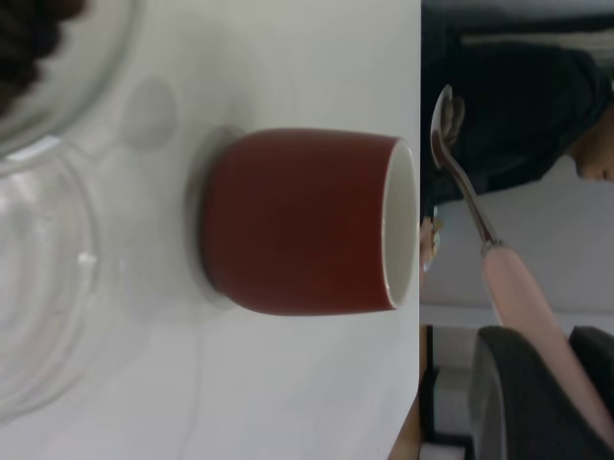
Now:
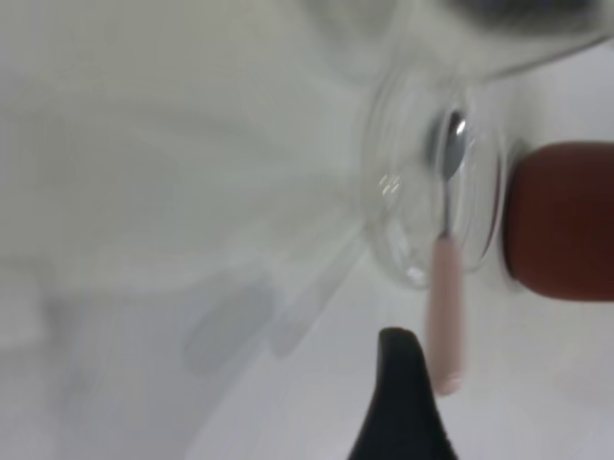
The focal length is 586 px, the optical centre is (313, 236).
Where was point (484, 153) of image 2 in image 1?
[147, 167]
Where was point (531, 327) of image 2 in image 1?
[270, 327]
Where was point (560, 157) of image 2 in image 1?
[254, 156]
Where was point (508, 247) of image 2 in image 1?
[209, 268]
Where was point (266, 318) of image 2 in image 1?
out of view
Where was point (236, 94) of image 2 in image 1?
out of view
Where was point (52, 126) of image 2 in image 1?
out of view
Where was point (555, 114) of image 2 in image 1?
[281, 76]
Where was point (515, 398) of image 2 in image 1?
[255, 414]
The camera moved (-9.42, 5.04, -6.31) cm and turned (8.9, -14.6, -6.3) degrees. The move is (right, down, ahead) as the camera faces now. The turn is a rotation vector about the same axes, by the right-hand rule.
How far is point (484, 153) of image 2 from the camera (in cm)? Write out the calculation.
Same point in image 1: (147, 167)
Lens distortion: small
Without the rotation = (147, 167) rotated by (-8.9, 14.6, 6.3) degrees = (304, 251)
Disparity in x = 304 - 484 = -180 px
Pixels from centre = 304 - 313 = -9 px
Depth = (focal length × move right - pixels from centre × move ahead) / disparity = (586 × (-9.42) - (-9) × (-6.31)) / (-180) = (-5520.12 - 56.79) / (-180) = -5576.91 / (-180) = 31.0 cm
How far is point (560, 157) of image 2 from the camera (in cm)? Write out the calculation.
Same point in image 1: (254, 156)
Lens distortion: small
Without the rotation = (254, 156) rotated by (-8.9, 14.6, 6.3) degrees = (408, 250)
Disparity in x = 408 - 560 = -152 px
Pixels from centre = 408 - 313 = 95 px
Depth = (focal length × move right - pixels from centre × move ahead) / disparity = (586 × (-9.42) - 95 × (-6.31)) / (-152) = (-5520.12 - (-599.45)) / (-152) = -4920.67 / (-152) = 32.4 cm
